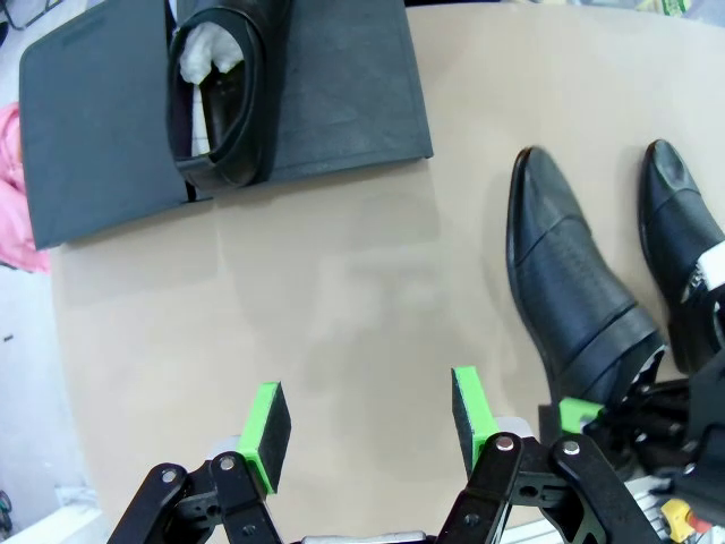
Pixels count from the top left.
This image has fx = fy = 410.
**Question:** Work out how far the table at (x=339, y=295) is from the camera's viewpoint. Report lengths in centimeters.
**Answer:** About 39.5 cm.

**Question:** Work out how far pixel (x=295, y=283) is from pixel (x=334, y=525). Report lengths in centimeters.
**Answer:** About 25.8 cm.

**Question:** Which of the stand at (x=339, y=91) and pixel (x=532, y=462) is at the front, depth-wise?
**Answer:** Pixel (x=532, y=462).

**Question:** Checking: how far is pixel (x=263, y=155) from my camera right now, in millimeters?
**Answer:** About 336 mm.

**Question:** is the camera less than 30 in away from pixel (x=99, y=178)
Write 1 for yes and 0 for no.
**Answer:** 1

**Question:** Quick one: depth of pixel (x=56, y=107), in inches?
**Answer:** About 12.8 in.

